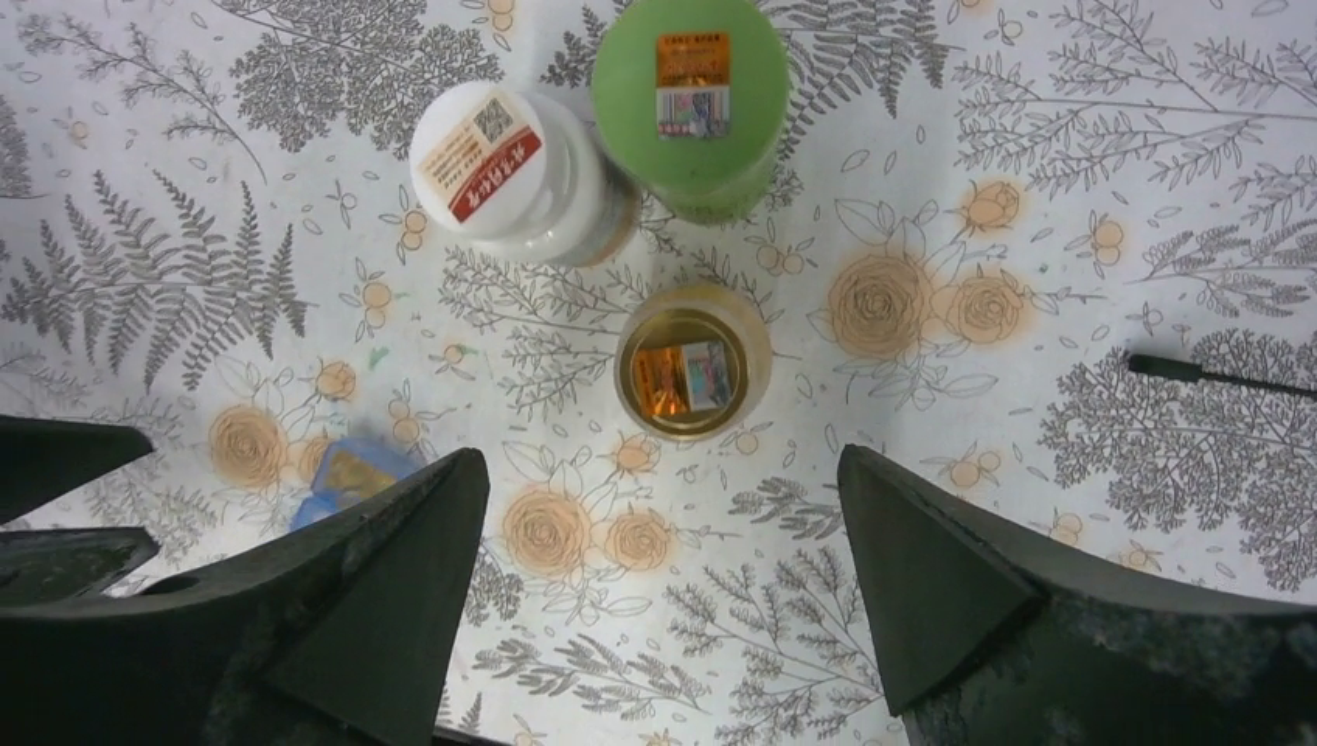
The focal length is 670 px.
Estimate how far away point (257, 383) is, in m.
0.306
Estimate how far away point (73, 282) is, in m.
0.311
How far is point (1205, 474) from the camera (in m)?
0.263
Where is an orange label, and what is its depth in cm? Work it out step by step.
Location: (482, 154)
Endpoints: (439, 195), (520, 114)
Apparent size = sqrt((520 - 439)^2 + (195 - 114)^2) = 115 px
Physical size: about 3.0 cm
Distance = focal length * physical size / apparent size = 670 * 3.0 / 115 = 17.5 cm
